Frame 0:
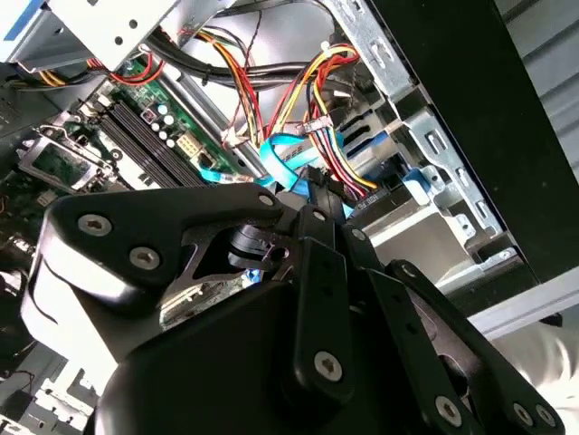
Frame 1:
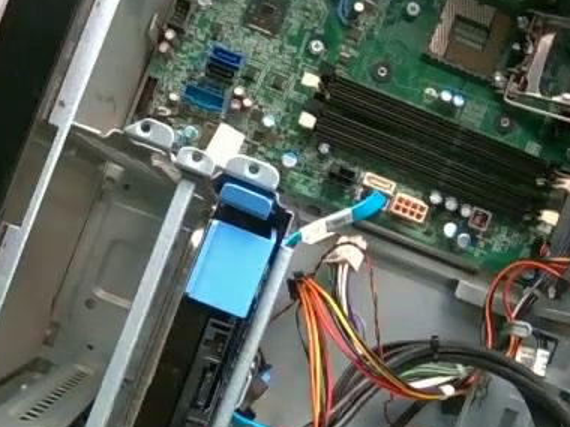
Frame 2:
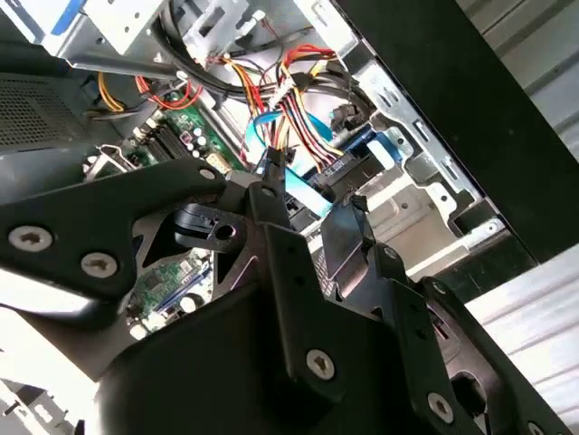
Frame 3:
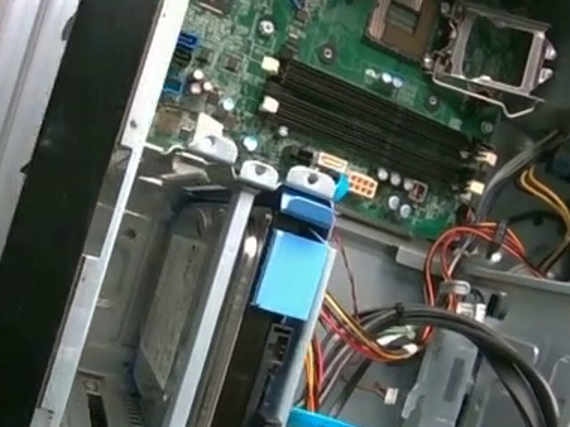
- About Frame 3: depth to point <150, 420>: 9.9 inches
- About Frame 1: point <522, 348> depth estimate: 12.3 inches
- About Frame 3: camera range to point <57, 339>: 6.3 inches
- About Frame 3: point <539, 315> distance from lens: 12.4 inches
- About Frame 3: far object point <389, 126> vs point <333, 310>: point <389, 126>
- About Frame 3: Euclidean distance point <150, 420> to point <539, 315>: 8.2 inches
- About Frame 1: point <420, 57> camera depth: 13.6 inches
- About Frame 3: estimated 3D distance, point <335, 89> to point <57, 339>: 9.4 inches
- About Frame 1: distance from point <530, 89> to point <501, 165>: 1.8 inches
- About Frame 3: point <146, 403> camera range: 10.6 inches
